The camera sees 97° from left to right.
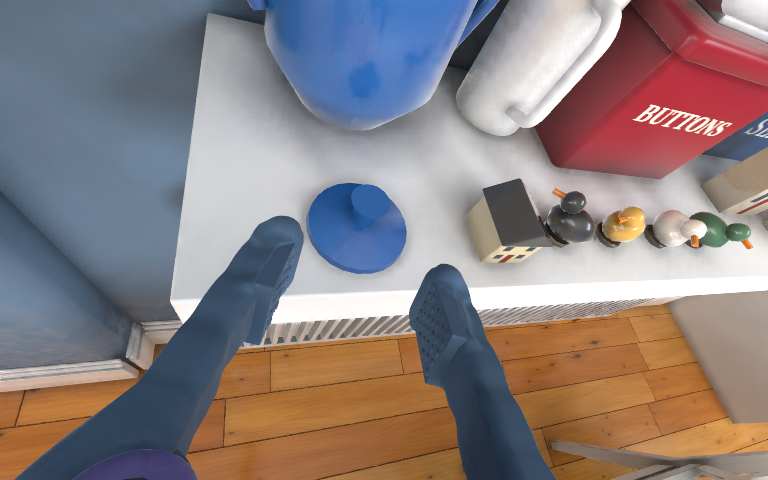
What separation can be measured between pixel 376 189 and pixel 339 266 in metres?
0.05

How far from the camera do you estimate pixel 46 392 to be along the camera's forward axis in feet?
2.94

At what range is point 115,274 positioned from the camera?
64.9 cm

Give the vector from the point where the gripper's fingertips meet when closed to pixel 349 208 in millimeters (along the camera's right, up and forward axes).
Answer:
(-12, 34, 83)

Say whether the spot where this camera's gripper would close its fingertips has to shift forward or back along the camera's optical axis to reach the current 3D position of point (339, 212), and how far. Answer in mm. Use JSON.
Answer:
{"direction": "forward", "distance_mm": 81}

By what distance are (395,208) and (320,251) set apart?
63mm

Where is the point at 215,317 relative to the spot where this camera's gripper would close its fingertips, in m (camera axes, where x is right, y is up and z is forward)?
(-0.030, -0.004, -0.055)

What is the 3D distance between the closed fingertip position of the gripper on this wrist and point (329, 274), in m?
0.07

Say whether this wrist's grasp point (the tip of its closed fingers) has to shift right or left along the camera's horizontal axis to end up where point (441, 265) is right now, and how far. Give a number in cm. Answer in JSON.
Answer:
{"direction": "right", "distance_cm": 3.1}

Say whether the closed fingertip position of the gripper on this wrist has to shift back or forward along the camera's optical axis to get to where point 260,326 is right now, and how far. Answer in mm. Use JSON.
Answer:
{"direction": "back", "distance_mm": 37}

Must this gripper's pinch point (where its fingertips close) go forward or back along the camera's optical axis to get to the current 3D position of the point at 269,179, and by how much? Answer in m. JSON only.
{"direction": "forward", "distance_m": 0.087}

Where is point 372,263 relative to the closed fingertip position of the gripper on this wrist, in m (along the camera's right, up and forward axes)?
(0.002, -0.001, 0.076)

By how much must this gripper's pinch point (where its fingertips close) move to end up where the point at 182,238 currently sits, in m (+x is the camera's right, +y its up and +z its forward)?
(-0.100, 0.015, 0.051)

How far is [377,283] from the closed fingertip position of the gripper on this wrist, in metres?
0.08

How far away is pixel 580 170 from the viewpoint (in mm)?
343

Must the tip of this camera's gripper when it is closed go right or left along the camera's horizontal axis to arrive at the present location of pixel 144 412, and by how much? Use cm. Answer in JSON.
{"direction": "left", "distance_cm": 3.0}

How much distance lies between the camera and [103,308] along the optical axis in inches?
28.09

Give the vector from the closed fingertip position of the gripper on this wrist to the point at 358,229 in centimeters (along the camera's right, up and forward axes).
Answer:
(-0.6, 2.0, 7.7)

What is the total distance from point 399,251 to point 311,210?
6.2 cm

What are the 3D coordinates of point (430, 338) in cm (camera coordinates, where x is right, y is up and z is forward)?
(1.6, -3.3, 11.5)
